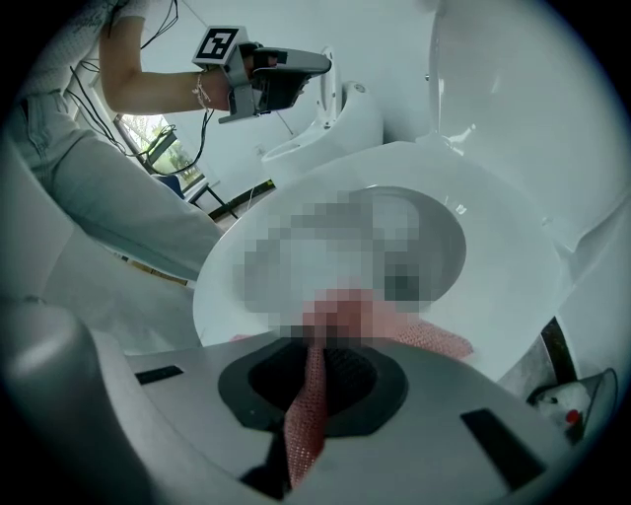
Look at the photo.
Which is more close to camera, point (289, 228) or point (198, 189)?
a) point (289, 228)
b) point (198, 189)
a
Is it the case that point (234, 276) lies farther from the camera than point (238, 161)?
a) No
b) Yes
a
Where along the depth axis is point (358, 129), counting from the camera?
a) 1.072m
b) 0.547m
b
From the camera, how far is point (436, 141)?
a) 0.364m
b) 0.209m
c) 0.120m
b
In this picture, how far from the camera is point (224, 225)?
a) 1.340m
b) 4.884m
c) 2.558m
a
